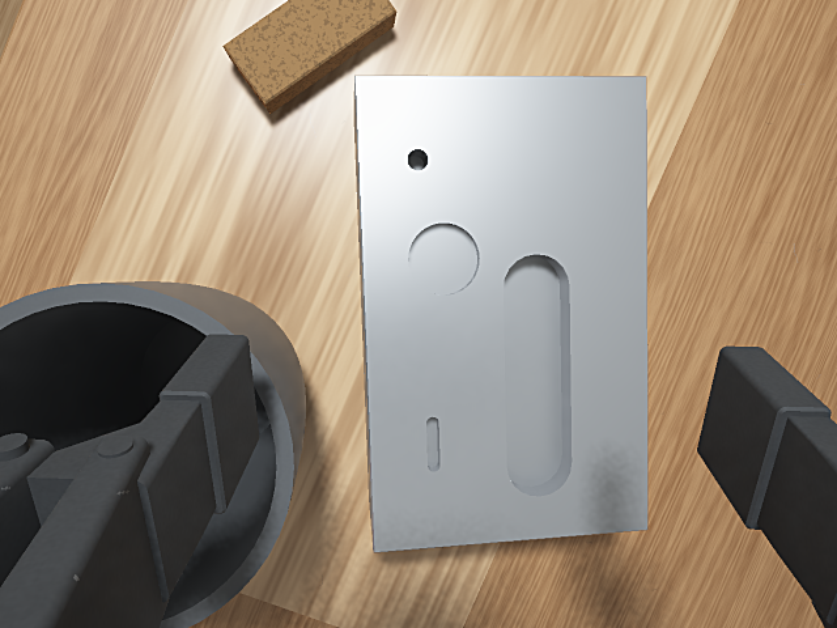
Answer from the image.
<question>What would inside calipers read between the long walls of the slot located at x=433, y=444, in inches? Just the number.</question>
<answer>0.2</answer>
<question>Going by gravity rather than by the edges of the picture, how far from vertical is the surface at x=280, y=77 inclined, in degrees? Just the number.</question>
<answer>90</answer>
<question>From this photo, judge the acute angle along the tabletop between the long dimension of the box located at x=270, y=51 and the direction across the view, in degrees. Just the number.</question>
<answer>36</answer>
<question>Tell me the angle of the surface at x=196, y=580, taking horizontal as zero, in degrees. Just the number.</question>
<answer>90</answer>
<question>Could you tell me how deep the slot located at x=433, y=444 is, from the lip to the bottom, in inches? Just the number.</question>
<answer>0.2</answer>
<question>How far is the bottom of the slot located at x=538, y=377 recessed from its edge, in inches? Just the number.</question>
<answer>0.4</answer>
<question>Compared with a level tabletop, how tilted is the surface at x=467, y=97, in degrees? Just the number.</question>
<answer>0</answer>
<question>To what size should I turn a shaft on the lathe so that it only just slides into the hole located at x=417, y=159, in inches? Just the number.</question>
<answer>0.3</answer>
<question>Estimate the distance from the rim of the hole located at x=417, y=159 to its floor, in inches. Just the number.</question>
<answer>0.5</answer>
